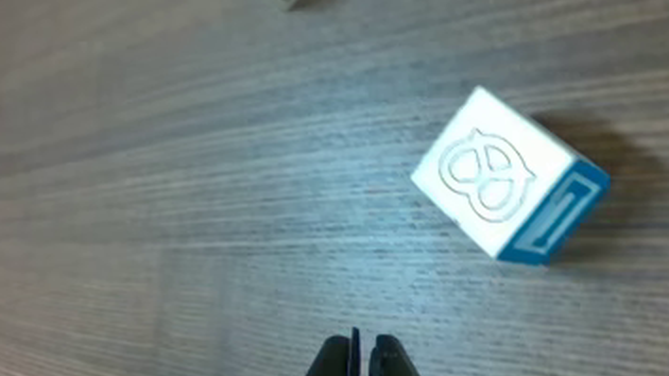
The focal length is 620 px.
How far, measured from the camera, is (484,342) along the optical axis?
6.58 inches

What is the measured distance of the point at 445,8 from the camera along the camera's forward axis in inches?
7.47

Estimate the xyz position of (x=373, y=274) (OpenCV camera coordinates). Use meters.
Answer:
(0.012, 0.027, 0.192)

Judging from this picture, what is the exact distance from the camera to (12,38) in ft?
1.244

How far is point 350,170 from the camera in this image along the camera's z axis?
8.01 inches

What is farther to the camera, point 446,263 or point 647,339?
point 446,263

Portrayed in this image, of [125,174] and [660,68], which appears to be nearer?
[660,68]

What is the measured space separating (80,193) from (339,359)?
0.828 ft

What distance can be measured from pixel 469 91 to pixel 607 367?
0.083 metres

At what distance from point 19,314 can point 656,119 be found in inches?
11.92

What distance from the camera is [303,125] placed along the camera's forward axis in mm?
219

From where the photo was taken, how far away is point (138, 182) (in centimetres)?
27.5

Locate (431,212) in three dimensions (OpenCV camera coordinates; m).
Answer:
(0.029, 0.007, 0.182)

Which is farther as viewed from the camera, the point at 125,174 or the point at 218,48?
the point at 125,174

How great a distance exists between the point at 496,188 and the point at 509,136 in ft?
0.039

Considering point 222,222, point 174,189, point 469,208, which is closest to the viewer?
point 469,208

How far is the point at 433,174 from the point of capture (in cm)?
14.9

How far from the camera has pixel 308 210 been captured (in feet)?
0.696

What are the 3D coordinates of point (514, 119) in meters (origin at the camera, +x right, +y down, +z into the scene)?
(0.041, -0.016, 0.137)

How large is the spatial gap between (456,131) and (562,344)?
6.0cm

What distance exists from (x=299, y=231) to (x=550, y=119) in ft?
0.303

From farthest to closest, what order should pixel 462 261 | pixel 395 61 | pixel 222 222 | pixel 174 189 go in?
pixel 174 189
pixel 222 222
pixel 395 61
pixel 462 261

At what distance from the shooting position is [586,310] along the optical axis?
0.498 feet
